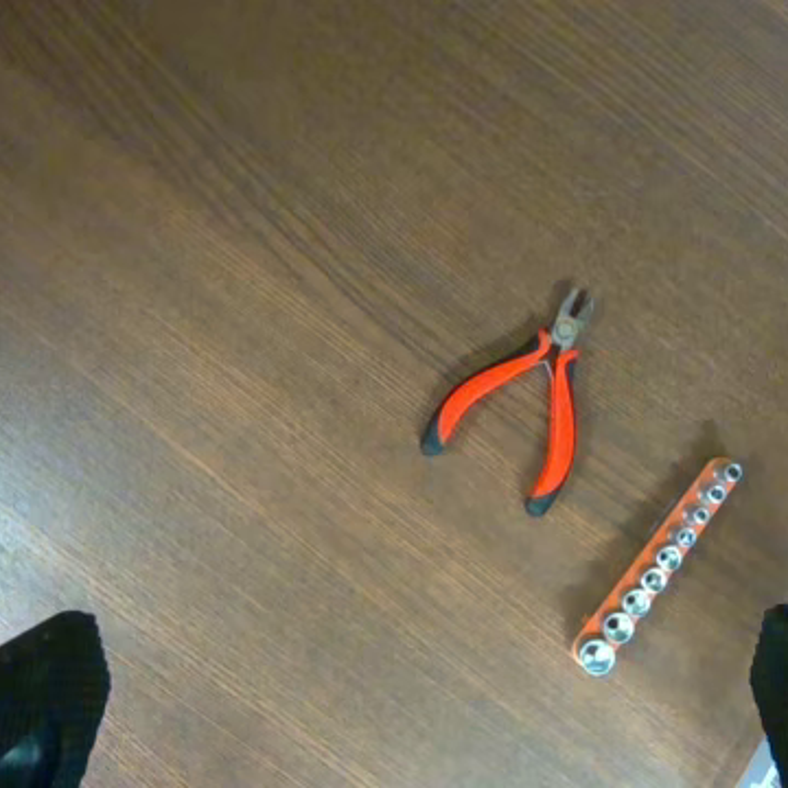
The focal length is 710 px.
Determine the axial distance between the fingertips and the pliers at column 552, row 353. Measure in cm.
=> 25.2 cm
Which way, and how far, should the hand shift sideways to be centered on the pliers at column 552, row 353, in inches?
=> right 2.2 in
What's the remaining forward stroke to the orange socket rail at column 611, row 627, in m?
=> 0.180 m
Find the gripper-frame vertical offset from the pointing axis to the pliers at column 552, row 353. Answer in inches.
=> down 2.5 in
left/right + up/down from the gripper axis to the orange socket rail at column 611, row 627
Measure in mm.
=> right 82 mm / down 170 mm
